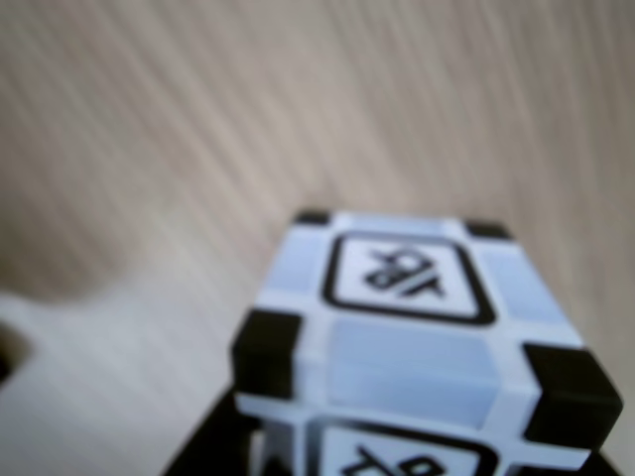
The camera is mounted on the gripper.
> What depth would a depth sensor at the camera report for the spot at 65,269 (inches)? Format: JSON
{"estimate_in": 3.8}
